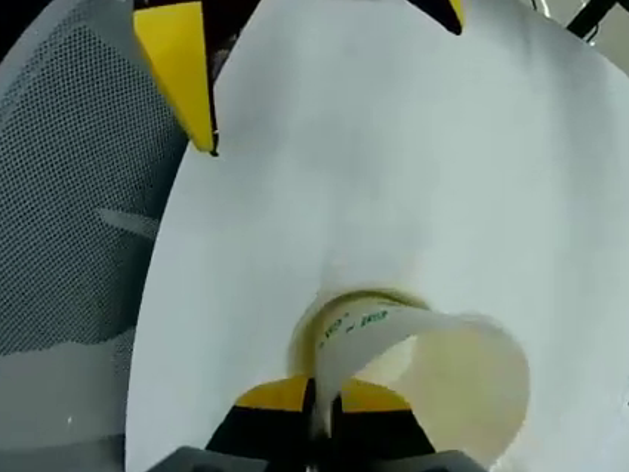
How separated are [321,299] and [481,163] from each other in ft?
0.602

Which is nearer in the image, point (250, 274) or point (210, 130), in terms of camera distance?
point (210, 130)

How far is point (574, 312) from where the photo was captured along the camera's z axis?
22.7 cm

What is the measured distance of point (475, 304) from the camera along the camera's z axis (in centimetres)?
23.1

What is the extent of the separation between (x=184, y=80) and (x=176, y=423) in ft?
0.894

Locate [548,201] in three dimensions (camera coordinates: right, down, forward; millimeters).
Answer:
(228, -31, 241)

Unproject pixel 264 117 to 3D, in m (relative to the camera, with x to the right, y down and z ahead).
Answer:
(-0.044, -0.102, 0.253)

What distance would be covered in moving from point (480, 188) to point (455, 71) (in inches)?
4.90

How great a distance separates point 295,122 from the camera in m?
0.252

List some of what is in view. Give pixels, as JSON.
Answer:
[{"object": "grey mesh chair", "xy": [37, 246]}, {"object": "cup", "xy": [444, 379]}]

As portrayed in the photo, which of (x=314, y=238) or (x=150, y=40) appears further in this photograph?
(x=314, y=238)

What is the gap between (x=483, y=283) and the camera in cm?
23.3

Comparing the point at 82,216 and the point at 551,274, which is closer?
the point at 82,216

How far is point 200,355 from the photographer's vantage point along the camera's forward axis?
22.9cm

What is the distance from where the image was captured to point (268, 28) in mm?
266

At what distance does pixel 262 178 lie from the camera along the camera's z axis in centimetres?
24.6

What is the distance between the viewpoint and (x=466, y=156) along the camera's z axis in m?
0.246

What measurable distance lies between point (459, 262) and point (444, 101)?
14.9 cm
